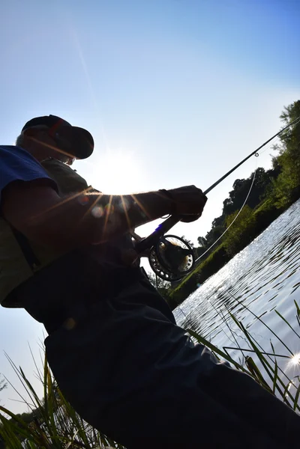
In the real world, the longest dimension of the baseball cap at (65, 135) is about 0.25 m.
